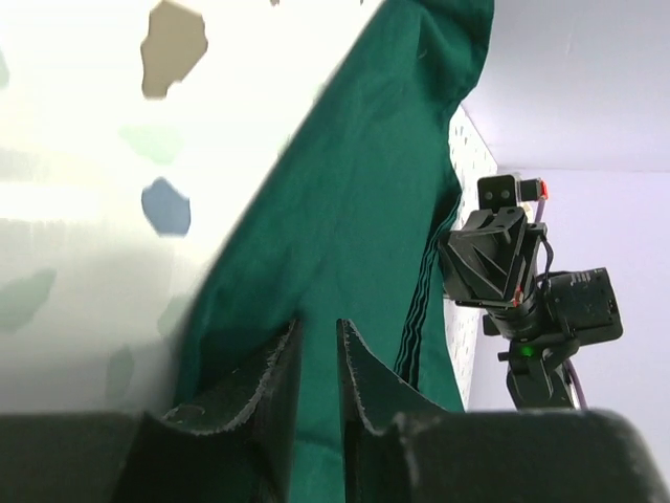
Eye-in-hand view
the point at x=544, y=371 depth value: 41.6 cm.
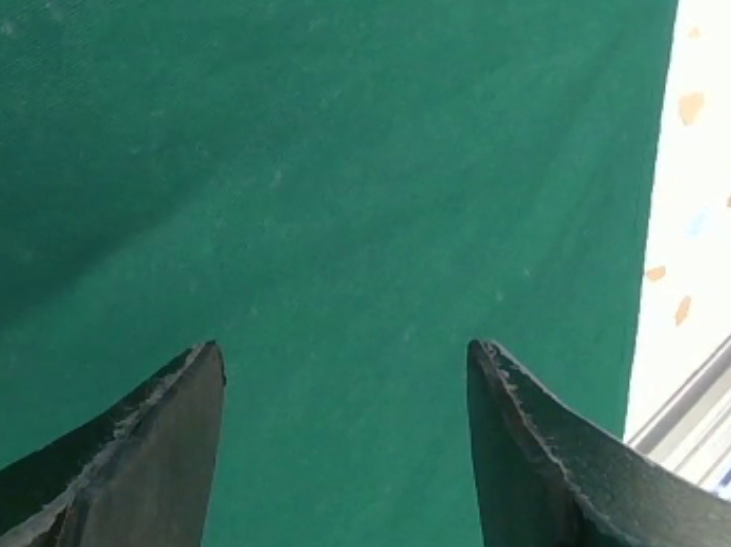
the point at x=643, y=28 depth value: 26.7 cm.
